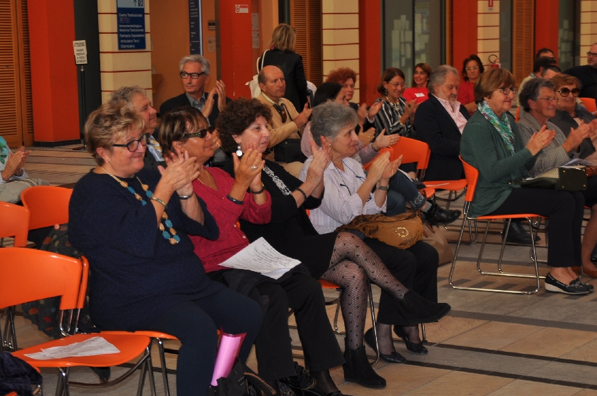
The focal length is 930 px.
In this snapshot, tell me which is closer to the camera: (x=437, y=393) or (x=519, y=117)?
(x=437, y=393)

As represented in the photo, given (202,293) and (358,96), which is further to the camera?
(358,96)

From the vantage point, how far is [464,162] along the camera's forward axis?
244 inches

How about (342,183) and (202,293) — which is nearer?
(202,293)

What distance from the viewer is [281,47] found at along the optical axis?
31.4 ft

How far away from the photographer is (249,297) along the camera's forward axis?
3812 millimetres

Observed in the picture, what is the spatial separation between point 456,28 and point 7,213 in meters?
16.3

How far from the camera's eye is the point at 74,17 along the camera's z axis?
1303 centimetres

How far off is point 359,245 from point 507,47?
18.3 meters

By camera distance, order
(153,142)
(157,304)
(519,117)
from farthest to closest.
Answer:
(519,117) > (153,142) > (157,304)

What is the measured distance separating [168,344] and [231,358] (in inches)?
47.5

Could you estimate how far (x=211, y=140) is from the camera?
4231 mm

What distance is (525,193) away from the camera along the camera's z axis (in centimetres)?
605

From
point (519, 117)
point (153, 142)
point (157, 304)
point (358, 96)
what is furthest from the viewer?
point (358, 96)

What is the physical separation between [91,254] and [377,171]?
1778 millimetres

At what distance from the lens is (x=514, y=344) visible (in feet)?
16.2

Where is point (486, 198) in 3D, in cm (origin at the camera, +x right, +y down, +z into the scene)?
(123, 0, 610)

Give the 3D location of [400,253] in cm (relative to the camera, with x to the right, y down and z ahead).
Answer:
(51, 28, 462)

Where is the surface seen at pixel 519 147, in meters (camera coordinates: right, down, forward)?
(1.53, -0.35, 6.42)

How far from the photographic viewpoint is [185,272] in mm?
3686

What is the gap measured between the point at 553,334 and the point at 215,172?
2126 millimetres

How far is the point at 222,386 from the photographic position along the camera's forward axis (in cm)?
355

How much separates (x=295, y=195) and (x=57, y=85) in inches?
365
